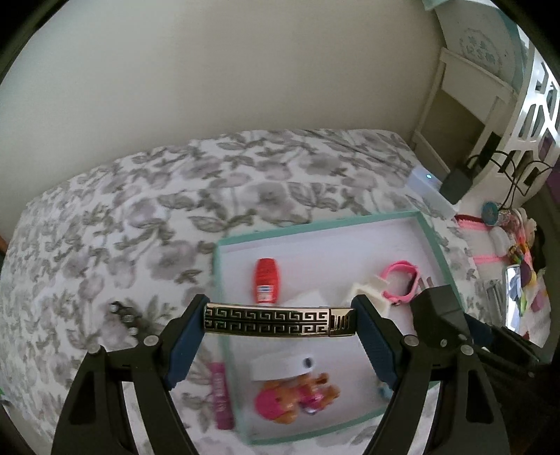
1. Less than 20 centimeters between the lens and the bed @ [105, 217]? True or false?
False.
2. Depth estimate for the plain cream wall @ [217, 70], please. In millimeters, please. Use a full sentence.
From where the picture was taken, the plain cream wall @ [217, 70] is about 314 millimeters away.
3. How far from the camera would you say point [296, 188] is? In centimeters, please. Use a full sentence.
The range from the camera to point [296, 188] is 31 centimeters.
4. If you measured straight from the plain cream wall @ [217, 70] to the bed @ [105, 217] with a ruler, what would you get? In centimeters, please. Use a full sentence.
The direct distance between the plain cream wall @ [217, 70] and the bed @ [105, 217] works out to 35 centimeters.
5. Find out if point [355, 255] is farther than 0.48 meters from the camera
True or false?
False.
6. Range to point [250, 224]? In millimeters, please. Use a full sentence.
Seen from the camera, point [250, 224] lies at a depth of 290 millimeters.
